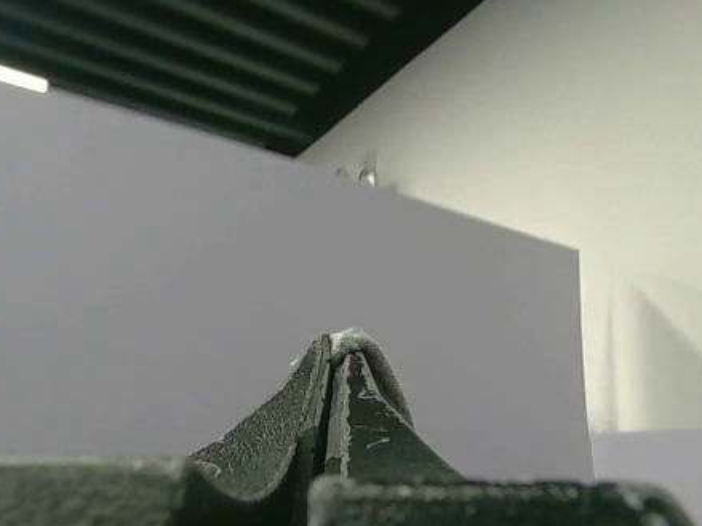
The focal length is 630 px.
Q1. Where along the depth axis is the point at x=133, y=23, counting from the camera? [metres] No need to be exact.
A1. It's roughly 2.4 m from the lens.

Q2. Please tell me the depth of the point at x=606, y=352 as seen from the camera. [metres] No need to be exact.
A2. It's 1.1 m away.

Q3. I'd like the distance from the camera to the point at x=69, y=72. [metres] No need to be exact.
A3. Maybe 2.6 m.

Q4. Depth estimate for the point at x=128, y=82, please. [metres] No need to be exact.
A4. That's 2.6 m.

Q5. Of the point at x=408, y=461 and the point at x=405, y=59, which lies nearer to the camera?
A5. The point at x=408, y=461.

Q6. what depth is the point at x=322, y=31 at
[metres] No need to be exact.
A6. About 2.4 m from the camera.

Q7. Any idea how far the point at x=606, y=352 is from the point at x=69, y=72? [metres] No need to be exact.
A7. 2.3 m or so.

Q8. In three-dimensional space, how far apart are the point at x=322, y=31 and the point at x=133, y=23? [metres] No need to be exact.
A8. About 0.7 m apart.

